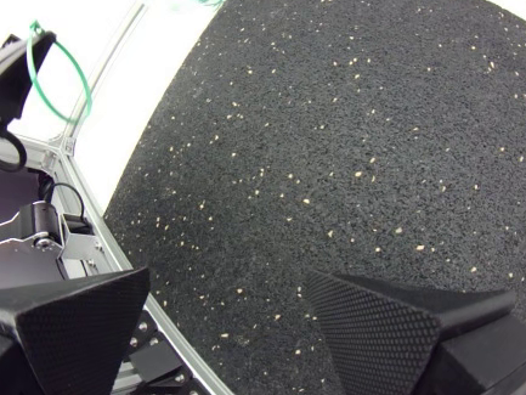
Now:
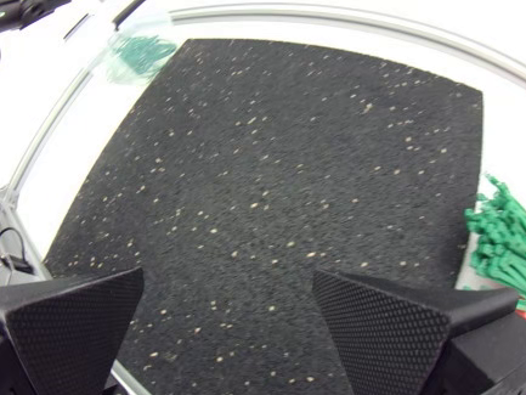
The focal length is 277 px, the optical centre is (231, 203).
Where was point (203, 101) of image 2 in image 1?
[287, 33]
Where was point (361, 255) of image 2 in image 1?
[473, 258]
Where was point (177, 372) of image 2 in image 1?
[249, 358]
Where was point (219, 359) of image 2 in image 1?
[297, 351]
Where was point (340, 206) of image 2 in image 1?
[459, 191]
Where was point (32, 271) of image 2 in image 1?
[91, 230]
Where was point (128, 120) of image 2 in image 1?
[194, 55]
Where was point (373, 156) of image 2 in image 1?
[498, 132]
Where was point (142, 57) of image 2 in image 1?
out of view
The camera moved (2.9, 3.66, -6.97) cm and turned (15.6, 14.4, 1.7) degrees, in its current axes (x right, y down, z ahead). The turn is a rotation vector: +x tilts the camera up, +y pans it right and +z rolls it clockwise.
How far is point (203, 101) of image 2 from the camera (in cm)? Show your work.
Same point in image 1: (287, 33)
Lens distortion: too large to triangulate
Depth by eye ~ 44.0 cm
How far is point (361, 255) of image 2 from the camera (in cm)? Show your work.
Same point in image 1: (473, 258)
Lens distortion: too large to triangulate
Depth by eye ~ 26.4 cm
